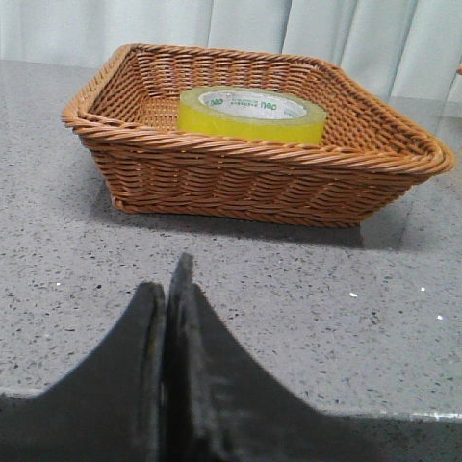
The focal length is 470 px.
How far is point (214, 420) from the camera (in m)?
0.062
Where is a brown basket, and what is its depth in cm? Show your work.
Position in the image: (249, 178)
Edges: (64, 122), (450, 150)
Apparent size = √((450 − 64)² + (150 − 122)²) = 387 px
Actual size ≈ 23.2 cm
Distance = focal length × actual size ÷ apparent size = 470 × 23.2 ÷ 387 = 28.2 cm
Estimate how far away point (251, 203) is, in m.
0.305
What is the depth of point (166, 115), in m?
0.503
